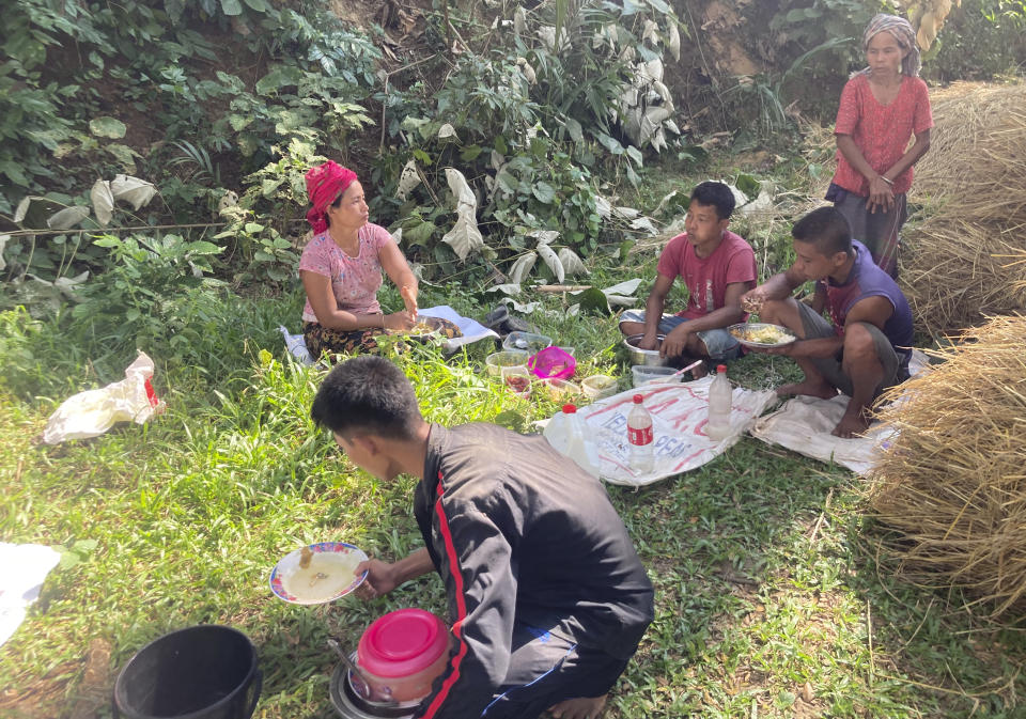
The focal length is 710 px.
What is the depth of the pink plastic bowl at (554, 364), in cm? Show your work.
Opposite edges: (527, 363), (576, 363)
Real span ≈ 26.4 cm
Span in the image = 576 − 527 = 49 px
Depth = focal length × real span / span in the image = 710 × 26.4 / 49 = 382.5 cm
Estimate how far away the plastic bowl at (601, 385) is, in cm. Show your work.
Opposite edges: (580, 386), (618, 386)
Real span ≈ 19.8 cm
Span in the image = 618 − 580 = 38 px
Depth = focal length × real span / span in the image = 710 × 19.8 / 38 = 369.9 cm
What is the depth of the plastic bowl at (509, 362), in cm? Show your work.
Opposite edges: (485, 364), (527, 362)
Real span ≈ 22.7 cm
Span in the image = √((527 − 485)² + (364 − 362)²) = 42 px
Depth = focal length × real span / span in the image = 710 × 22.7 / 42 = 383.7 cm
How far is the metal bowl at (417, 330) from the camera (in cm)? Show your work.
Opposite edges: (385, 330), (434, 338)
Real span ≈ 26.7 cm
Span in the image = √((434 − 385)² + (338 − 330)²) = 50 px
Depth = focal length × real span / span in the image = 710 × 26.7 / 50 = 379.1 cm
